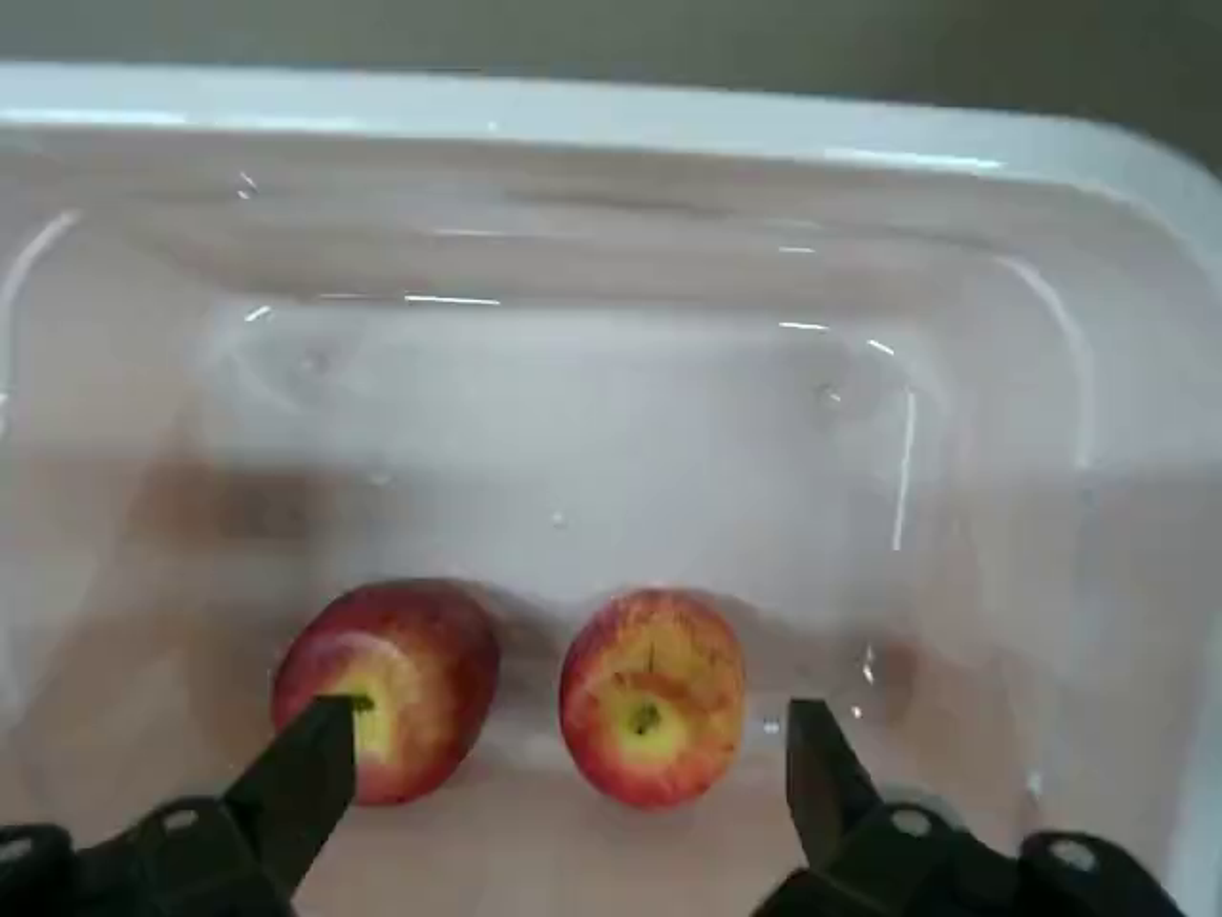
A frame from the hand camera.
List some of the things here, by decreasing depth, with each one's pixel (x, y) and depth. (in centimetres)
1. white plastic bin: [930, 402], 28.6 cm
2. red apple: [419, 660], 24.5 cm
3. red apple: [652, 696], 24.3 cm

